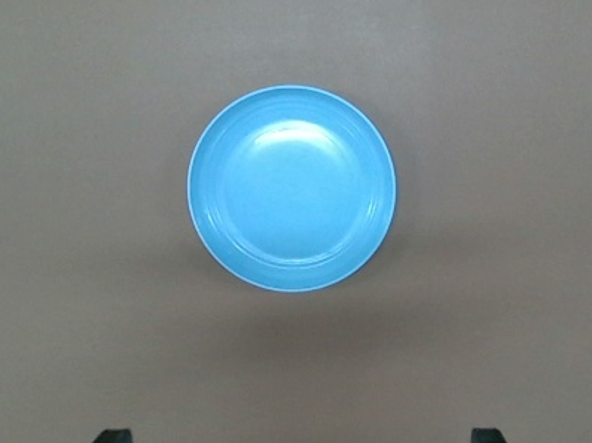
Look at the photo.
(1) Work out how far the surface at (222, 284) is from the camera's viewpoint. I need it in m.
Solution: 0.588 meters
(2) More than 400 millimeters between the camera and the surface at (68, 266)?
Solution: yes
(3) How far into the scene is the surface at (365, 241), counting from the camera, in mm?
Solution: 558 millimeters
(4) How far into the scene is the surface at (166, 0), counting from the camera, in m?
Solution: 0.544 meters
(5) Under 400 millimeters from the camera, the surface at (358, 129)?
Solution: no
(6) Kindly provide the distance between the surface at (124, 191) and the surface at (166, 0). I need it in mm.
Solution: 185 millimeters
